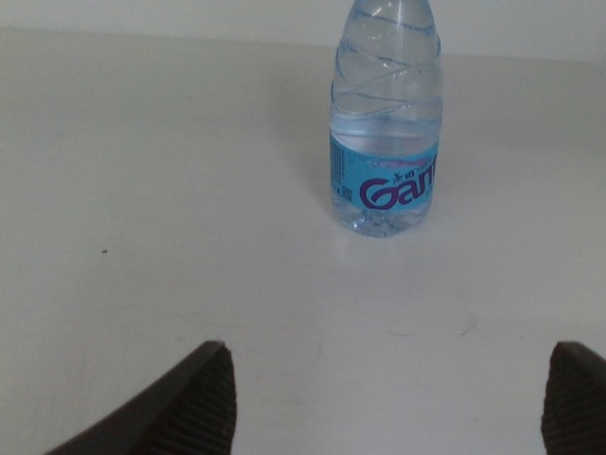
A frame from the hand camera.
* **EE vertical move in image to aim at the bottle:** up
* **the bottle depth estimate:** 29.6 centimetres
